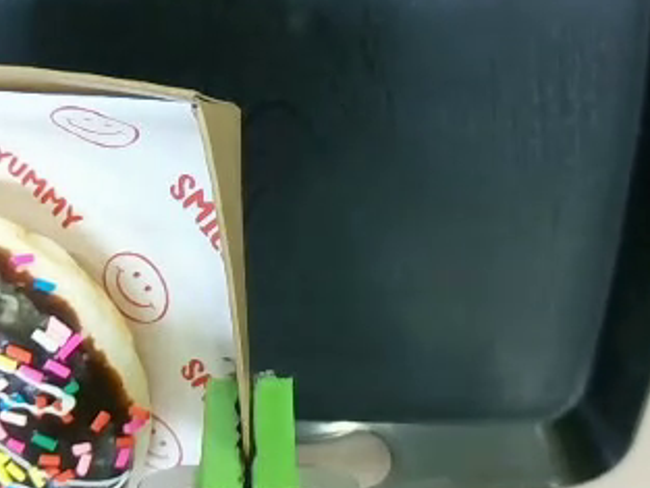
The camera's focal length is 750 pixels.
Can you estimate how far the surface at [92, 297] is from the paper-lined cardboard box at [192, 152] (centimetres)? Roughly 3.5 centimetres.
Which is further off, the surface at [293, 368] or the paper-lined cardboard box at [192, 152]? My answer is the surface at [293, 368].
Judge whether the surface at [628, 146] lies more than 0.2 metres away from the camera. Yes
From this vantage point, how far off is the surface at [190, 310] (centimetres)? The camera is 14.4 centimetres from the surface at [190, 310].
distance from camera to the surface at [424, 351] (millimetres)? Close to 303 millimetres.
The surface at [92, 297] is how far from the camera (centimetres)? Looks like 13.8 centimetres.
